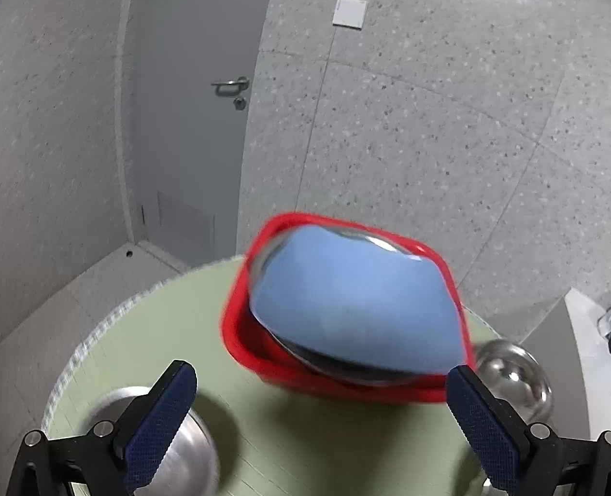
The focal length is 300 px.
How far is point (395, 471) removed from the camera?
0.221 meters

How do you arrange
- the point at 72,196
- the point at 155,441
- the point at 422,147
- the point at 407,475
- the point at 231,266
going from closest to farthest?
the point at 155,441 < the point at 407,475 < the point at 231,266 < the point at 422,147 < the point at 72,196

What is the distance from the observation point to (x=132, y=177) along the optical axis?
1.477 metres

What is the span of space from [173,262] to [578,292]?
1.961 meters

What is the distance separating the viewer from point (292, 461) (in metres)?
0.219

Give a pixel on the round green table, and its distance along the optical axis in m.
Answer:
(299, 469), 0.214 m

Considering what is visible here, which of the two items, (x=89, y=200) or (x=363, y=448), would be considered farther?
(x=89, y=200)

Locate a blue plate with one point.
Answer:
(352, 299)

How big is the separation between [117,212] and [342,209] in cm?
133.5

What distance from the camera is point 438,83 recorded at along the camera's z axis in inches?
27.52

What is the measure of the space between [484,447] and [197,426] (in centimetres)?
23.2

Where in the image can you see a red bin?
[370, 389]

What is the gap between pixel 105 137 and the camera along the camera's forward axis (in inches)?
49.31

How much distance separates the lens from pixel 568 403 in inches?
20.37

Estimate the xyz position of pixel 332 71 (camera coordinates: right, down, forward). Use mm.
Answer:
(74, -543, 817)

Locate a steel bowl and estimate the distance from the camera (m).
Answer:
(184,469), 0.186 m

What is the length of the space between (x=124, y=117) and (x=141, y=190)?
0.439m

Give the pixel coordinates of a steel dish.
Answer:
(342, 367)

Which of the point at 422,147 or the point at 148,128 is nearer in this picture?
the point at 422,147

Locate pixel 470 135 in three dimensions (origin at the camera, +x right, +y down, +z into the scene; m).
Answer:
(0.454, -0.329, 0.725)

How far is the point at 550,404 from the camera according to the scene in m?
0.267

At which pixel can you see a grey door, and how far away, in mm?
(188,112), 1131 mm

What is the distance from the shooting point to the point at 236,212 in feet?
4.216
